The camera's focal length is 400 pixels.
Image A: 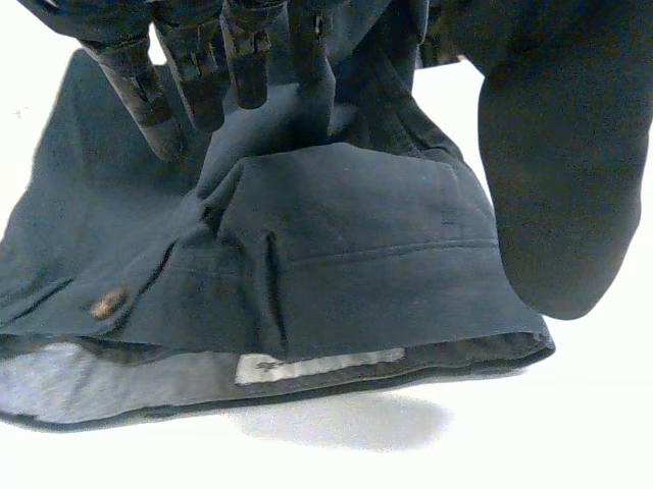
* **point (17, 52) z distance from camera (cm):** 65.9
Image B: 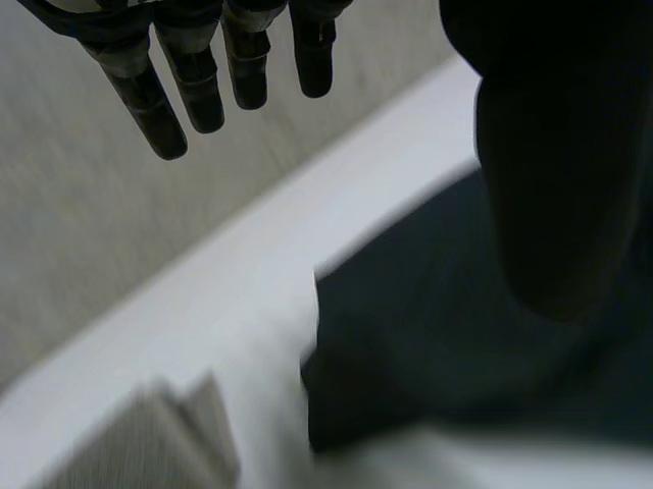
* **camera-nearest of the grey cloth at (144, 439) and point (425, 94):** grey cloth at (144, 439)
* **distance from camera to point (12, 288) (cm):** 54.7
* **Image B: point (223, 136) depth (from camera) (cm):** 64.1
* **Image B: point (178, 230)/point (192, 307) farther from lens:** point (178, 230)
